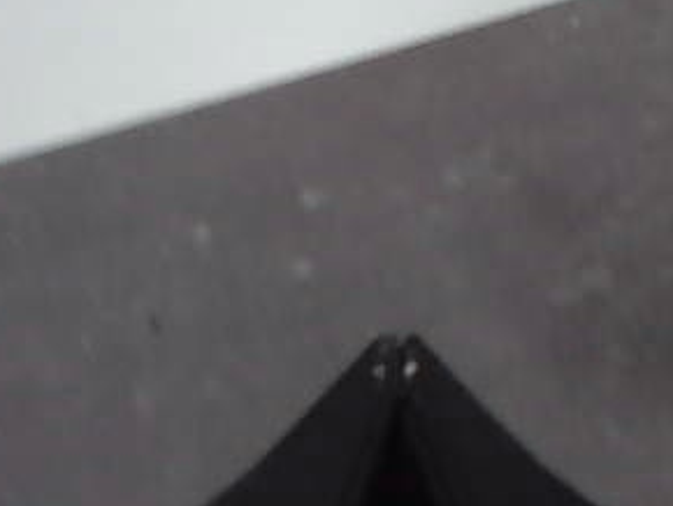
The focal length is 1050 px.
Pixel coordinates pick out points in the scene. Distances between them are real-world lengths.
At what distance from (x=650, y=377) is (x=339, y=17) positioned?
1.373 feet

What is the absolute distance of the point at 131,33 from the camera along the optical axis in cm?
71.9

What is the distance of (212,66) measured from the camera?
743mm

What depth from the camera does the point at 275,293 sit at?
1.719 feet

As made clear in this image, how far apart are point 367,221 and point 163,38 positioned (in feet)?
0.831

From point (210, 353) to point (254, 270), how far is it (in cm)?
6.6

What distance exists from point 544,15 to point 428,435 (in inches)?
26.77

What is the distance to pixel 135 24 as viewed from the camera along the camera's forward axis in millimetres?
717

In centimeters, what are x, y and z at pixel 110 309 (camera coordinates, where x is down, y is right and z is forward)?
(2.8, -11.5, 54.9)

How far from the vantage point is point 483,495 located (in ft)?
0.301

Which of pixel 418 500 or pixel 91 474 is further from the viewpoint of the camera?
pixel 91 474

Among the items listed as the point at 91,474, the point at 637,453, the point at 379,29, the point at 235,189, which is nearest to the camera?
the point at 637,453

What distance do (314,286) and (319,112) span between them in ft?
0.671

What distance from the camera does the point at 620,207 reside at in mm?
510

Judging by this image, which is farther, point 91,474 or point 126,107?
point 126,107

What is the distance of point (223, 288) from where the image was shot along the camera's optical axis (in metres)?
0.538

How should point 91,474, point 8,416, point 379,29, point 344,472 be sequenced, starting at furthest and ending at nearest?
point 379,29
point 8,416
point 91,474
point 344,472

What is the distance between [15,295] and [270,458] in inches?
20.16

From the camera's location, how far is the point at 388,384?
116mm

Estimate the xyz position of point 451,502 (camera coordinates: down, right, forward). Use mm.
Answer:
(21, 10, 91)

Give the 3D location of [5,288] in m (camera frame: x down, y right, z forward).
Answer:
(0.019, -0.180, 0.592)

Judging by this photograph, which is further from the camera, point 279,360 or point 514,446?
point 279,360

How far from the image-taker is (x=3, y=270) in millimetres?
611
